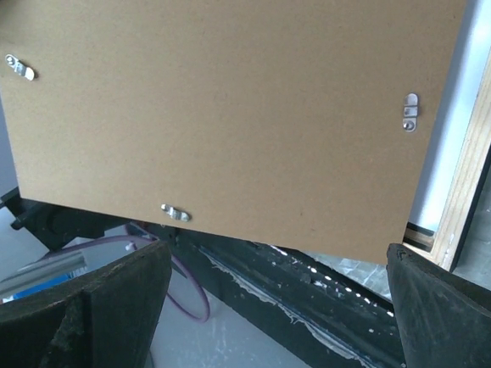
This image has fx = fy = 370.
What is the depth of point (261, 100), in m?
0.238
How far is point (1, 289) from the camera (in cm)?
67.9
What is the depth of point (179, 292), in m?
0.538
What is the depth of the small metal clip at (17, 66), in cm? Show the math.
Actual span ≈ 2.3 cm
Edge pixels: (6, 58), (34, 78)
Apparent span = √((34 − 6)² + (78 − 58)²) = 34 px
Distance from the camera = focal length × actual span / apparent span = 370 × 2.3 / 34 = 25.0 cm
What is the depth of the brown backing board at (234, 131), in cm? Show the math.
Actual span ≈ 30.1 cm
Edge pixels: (8, 131), (431, 131)
Apparent span = 431 − 8 = 423 px
Distance from the camera = focal length × actual span / apparent span = 370 × 30.1 / 423 = 26.3 cm
